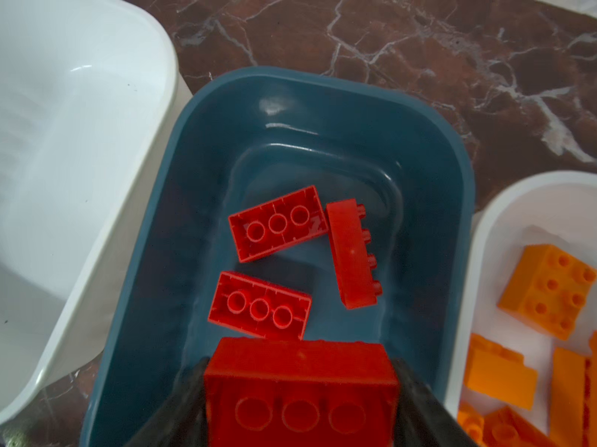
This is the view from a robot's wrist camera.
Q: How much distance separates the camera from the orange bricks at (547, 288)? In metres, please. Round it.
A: About 0.16 m
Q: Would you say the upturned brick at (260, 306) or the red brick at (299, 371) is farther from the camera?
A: The upturned brick
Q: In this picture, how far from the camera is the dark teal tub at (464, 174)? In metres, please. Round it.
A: About 0.13 m
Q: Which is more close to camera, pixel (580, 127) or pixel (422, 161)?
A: Pixel (422, 161)
